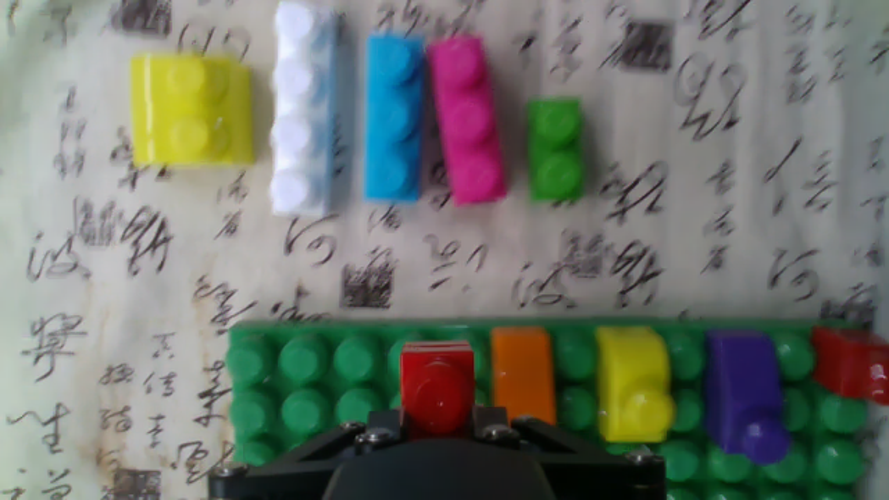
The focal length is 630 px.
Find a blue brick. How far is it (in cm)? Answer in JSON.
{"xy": [393, 136], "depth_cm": 33.7}
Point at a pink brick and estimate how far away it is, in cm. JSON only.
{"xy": [461, 81], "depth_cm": 33.5}
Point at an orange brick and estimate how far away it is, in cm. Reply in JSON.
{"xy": [520, 342], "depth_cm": 35.6}
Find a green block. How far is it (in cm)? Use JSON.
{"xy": [557, 168], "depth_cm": 35.6}
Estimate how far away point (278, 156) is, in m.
0.366
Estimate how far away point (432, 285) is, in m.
0.397
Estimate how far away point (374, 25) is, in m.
0.384
